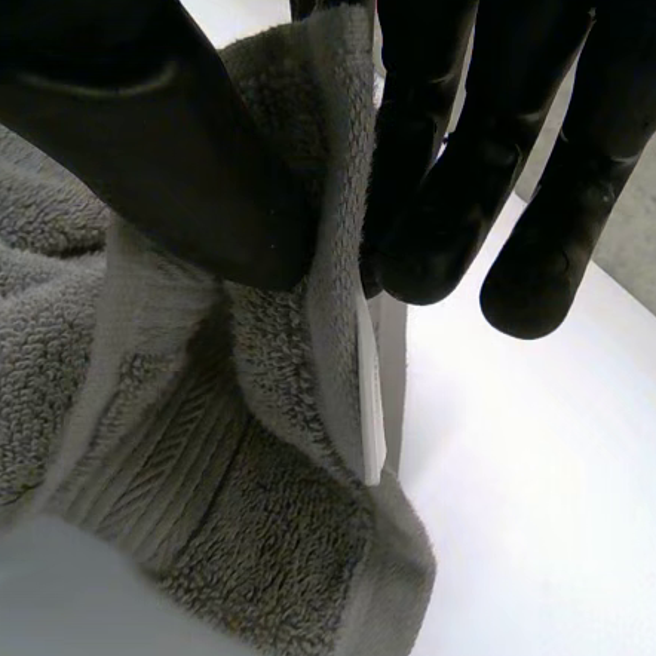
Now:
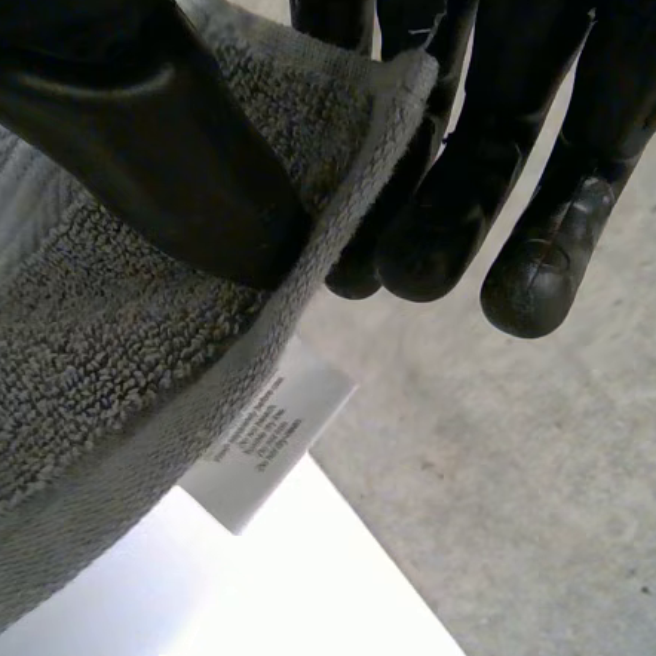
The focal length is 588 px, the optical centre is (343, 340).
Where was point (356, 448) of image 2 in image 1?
out of view
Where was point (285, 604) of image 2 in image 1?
out of view
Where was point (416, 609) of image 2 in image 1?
out of view
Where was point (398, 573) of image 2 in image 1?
out of view
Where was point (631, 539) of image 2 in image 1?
out of view
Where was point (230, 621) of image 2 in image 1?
[625, 405]
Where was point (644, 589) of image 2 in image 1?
out of view
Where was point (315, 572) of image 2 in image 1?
out of view
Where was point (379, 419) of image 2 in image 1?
out of view
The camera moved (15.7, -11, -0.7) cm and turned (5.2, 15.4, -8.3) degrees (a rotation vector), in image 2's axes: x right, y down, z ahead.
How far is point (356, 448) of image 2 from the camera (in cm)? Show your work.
Match in image 1: out of view, so can't triangulate
Depth ≈ 67.5 cm
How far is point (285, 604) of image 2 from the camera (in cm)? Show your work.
Match in image 1: out of view, so can't triangulate
Depth ≈ 49.6 cm
